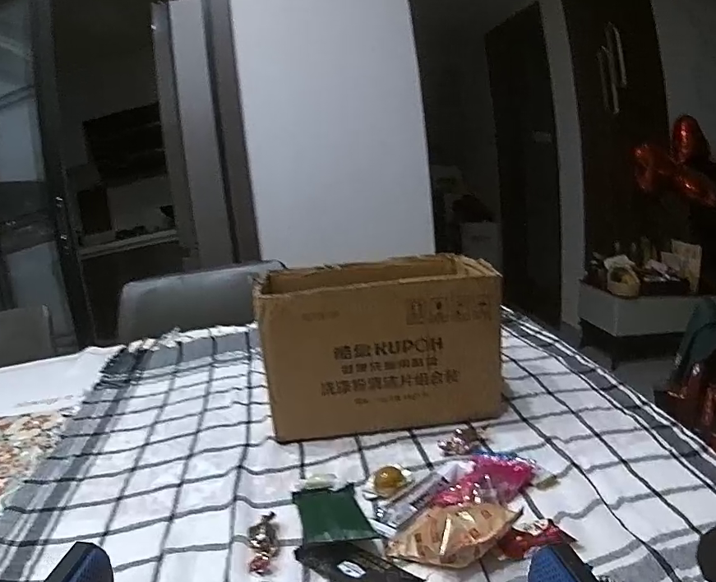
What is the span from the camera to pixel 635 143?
2495 mm

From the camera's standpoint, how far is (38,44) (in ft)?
4.90

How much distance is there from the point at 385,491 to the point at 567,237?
110.74 inches

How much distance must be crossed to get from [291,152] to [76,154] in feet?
9.02

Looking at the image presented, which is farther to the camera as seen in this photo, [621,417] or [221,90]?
[221,90]

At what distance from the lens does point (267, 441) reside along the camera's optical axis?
1.621 ft

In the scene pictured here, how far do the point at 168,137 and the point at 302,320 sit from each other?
5.403ft

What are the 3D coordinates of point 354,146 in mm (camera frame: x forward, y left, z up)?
(1657, 5, 489)

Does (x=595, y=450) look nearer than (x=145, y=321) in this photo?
Yes

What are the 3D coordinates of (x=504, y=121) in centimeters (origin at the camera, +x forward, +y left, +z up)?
(352.6, -108.0, 129.9)

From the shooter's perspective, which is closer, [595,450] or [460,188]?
[595,450]

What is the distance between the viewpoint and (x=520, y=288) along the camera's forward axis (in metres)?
3.60

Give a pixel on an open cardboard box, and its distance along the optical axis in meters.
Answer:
(379, 345), 0.469 meters

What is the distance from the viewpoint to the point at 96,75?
3.31 m

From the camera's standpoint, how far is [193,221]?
1856 millimetres

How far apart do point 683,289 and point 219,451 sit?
2.70 metres

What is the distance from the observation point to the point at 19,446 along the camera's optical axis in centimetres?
52.2

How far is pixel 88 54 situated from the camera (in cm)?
324.8
